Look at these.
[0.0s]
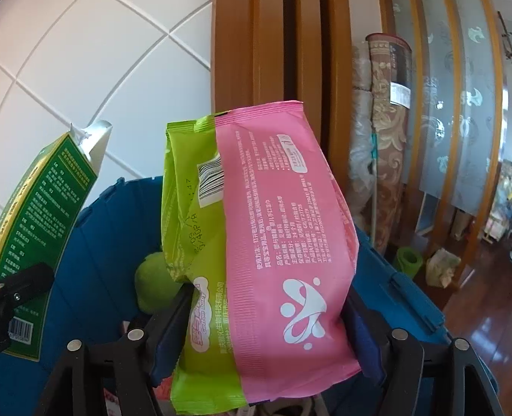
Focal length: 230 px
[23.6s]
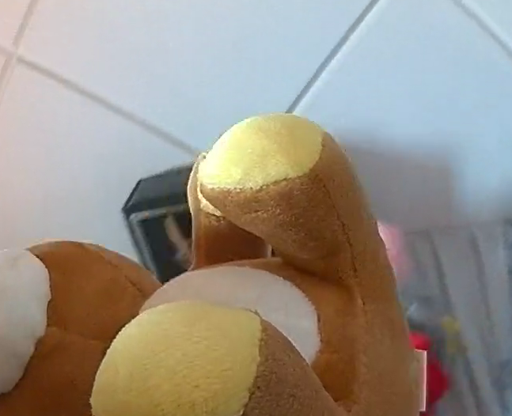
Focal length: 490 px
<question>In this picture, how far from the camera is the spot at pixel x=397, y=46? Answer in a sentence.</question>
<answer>The z-distance from the camera to the spot at pixel x=397, y=46 is 679 mm.</answer>
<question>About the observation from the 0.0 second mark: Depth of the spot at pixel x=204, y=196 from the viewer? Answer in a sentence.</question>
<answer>The spot at pixel x=204, y=196 is at a depth of 120 mm.</answer>
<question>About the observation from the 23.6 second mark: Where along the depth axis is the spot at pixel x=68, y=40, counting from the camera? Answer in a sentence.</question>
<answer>Seen from the camera, the spot at pixel x=68, y=40 lies at a depth of 683 mm.</answer>
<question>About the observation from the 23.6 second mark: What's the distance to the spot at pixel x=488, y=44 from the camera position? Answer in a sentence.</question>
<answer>The range from the camera to the spot at pixel x=488, y=44 is 665 mm.</answer>
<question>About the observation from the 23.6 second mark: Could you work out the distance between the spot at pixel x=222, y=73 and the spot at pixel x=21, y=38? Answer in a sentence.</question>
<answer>The spot at pixel x=21, y=38 lies at a distance from the spot at pixel x=222, y=73 of about 324 mm.</answer>
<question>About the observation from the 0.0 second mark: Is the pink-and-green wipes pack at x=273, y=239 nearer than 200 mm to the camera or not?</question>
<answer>yes</answer>
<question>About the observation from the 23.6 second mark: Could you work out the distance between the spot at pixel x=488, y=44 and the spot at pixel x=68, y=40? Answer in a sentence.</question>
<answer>The straight-line distance between the spot at pixel x=488, y=44 and the spot at pixel x=68, y=40 is 629 mm.</answer>
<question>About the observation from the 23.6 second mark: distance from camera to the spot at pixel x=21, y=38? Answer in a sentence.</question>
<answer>Looking through the camera, the spot at pixel x=21, y=38 is about 677 mm away.</answer>
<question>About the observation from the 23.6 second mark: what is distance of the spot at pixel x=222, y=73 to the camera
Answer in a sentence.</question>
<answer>The range from the camera to the spot at pixel x=222, y=73 is 706 mm.</answer>
